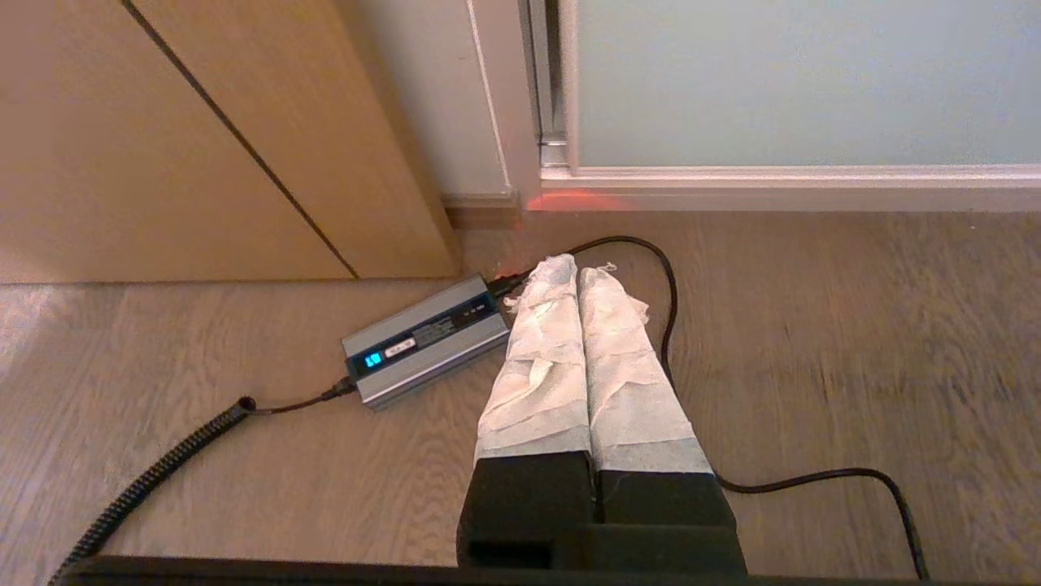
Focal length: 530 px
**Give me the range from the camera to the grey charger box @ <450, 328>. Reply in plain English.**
It's roughly 0.755 m from the lens.

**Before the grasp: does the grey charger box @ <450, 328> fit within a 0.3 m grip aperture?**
yes

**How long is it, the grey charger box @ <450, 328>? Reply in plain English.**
Looks like 0.225 m.

